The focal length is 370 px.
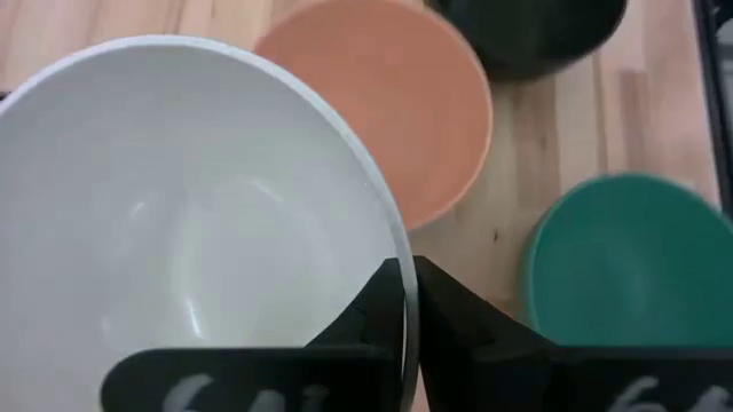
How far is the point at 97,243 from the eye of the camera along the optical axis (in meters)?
0.136

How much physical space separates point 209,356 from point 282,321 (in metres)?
0.112

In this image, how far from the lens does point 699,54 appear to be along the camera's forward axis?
34.6 cm

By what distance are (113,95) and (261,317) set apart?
91mm

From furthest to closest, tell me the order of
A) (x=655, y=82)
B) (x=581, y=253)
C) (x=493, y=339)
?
(x=655, y=82) → (x=581, y=253) → (x=493, y=339)

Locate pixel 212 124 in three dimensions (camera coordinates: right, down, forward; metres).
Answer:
(-0.054, -0.029, 0.127)

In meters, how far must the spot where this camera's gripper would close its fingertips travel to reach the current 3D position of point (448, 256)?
0.189

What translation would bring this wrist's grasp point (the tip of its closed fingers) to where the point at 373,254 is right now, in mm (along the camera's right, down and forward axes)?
(-9, -5, 11)

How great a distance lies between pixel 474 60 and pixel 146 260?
0.212 metres

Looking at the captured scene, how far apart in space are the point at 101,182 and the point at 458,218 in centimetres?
23.7

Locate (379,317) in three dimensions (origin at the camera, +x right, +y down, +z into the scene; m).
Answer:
(0.002, 0.020, 0.069)

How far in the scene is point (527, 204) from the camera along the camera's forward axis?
30.4cm

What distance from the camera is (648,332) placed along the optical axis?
0.261 meters

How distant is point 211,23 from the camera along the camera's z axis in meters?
0.324

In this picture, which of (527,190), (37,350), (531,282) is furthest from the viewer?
(527,190)

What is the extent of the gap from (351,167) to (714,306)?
0.276m

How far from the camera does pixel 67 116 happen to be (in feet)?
0.374

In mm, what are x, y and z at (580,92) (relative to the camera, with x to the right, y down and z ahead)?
(188, -106, 330)

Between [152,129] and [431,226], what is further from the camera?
[431,226]

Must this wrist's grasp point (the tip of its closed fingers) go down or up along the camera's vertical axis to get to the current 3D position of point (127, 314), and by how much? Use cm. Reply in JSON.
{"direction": "down", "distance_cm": 2.1}

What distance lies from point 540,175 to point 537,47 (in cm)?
11.1

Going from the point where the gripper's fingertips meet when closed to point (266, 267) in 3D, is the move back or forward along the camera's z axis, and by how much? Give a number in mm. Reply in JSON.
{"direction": "forward", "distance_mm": 33}

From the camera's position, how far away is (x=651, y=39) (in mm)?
347

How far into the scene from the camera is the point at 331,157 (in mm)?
120

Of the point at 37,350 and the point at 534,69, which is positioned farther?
the point at 534,69

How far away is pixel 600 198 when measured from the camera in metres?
0.259

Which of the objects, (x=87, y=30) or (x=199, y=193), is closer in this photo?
(x=199, y=193)
